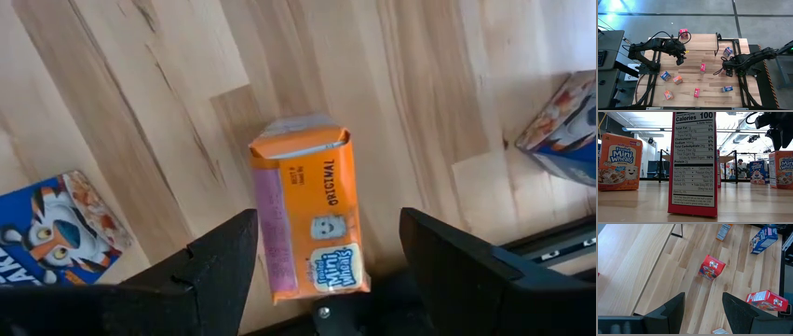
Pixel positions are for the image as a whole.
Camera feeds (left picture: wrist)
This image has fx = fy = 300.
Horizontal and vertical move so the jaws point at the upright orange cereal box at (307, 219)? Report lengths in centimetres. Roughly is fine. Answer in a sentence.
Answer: In the wrist camera view, aligning the jaws with the upright orange cereal box at (307, 219) takes a move of 1 cm left and 0 cm down.
